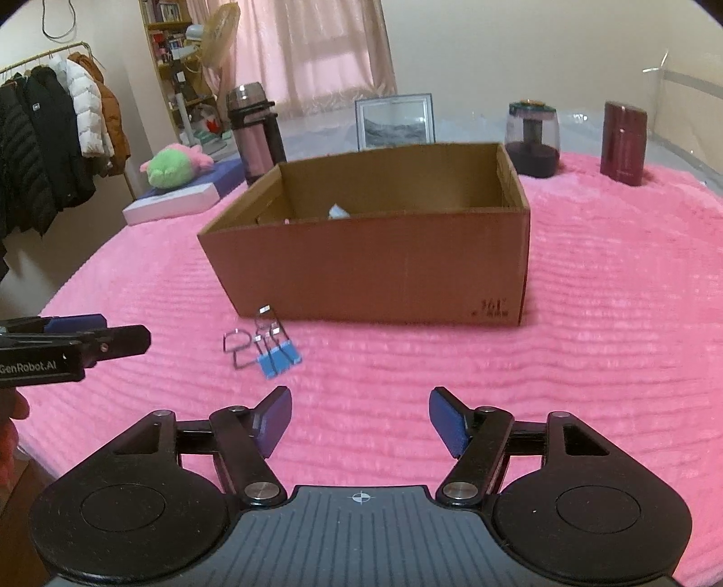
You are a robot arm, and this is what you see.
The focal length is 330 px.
dark jar (x, y) - (532, 137)
open cardboard box position in the image - (384, 266)
closer to viewer the spot at pixel (513, 65) vs the spot at pixel (335, 442) - The spot at pixel (335, 442)
far object the pink blanket at (610, 293) vs the spot at pixel (556, 191) - The spot at pixel (556, 191)
